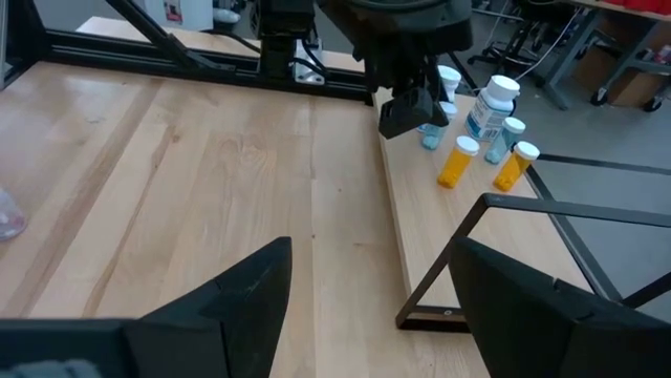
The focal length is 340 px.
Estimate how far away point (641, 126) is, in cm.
277.9
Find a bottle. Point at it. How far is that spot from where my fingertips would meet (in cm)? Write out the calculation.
Where the fingertips would meet: pixel (369, 248), depth ≈ 10.9 cm
Bottle: pixel (506, 138), depth ≈ 43.5 cm
Forward = object depth − fingertip depth = 43.5 − 10.9 = 32.6 cm
Right of the fingertips ≈ 20.8 cm
Down from the fingertips ≈ -8.6 cm
Total distance = √(forward² + right² + down²) = √(32.6² + 20.8² + (-8.6)²) = 39.6 cm
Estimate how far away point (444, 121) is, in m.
0.403
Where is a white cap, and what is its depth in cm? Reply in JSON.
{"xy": [527, 151], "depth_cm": 38.6}
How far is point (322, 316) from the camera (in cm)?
31.8
